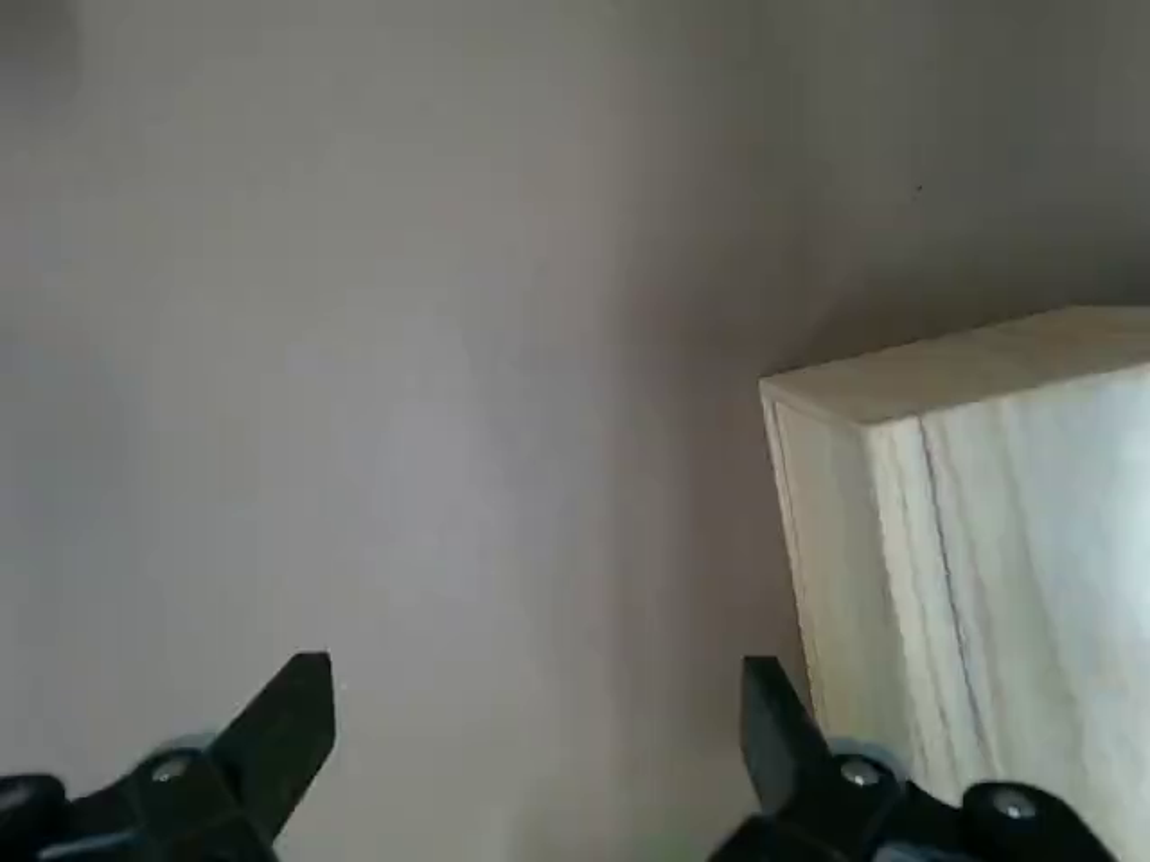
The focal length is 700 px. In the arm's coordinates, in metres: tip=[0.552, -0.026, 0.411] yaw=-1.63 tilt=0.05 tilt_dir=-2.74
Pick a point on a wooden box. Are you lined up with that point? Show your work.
Wooden box: at (964, 474)
Where the gripper would land: (564, 415)
Gap right in the image ~ 0.208 m
Gap up in the image ~ -0.003 m
Image right, in the arm's axes = (cos(yaw), sin(yaw)) = (cos(-1.63), sin(-1.63)) = (-0.059, -0.998)
Image up, in the arm's axes = (-sin(yaw), cos(yaw)) = (0.998, -0.059)
Move = gap right * image right + gap up * image up = 0.208 * (-0.059, -0.998) + (-0.003) * (0.998, -0.059) = (-0.015, -0.207) m
Target = tip + move = (0.552, -0.026) + (-0.015, -0.207) = (0.537, -0.233) m
Length of the move = sqrt((-0.015)**2 + (-0.207)**2) = 0.208 m
Lined up (within 0.02 m)? 0.208 >= 0.02, so no
